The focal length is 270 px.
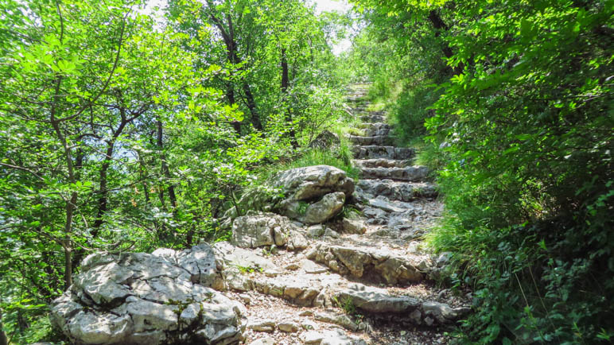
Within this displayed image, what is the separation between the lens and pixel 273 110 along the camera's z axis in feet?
29.5

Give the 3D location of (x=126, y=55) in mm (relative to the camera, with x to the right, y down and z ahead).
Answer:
(-2721, -1764, 4008)

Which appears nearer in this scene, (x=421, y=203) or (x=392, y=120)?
(x=421, y=203)

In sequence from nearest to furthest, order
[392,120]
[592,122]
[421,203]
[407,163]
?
1. [592,122]
2. [421,203]
3. [407,163]
4. [392,120]

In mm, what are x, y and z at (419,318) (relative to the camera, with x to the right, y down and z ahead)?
(1387, 1799, 3285)

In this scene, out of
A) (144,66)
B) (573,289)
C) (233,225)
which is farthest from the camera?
(233,225)

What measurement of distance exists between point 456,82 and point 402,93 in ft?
38.9

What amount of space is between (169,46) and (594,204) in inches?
244

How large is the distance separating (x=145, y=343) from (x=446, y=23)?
38.7ft

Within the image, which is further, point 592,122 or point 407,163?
point 407,163

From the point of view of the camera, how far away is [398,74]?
14375 mm

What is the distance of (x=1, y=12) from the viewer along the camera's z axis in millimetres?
2803

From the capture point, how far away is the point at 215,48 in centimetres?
892

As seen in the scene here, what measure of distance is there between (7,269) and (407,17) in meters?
11.5

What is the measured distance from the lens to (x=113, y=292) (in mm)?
2496

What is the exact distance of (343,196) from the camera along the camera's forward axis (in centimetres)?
619

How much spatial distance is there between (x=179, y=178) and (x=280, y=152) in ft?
10.4

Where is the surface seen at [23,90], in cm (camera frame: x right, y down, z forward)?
(-309, -90, 290)

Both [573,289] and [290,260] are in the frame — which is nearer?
[573,289]

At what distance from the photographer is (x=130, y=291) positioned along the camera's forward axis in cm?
257

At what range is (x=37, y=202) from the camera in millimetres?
2934

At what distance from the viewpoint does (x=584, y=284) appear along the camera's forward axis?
93.7 inches

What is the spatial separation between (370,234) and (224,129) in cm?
371
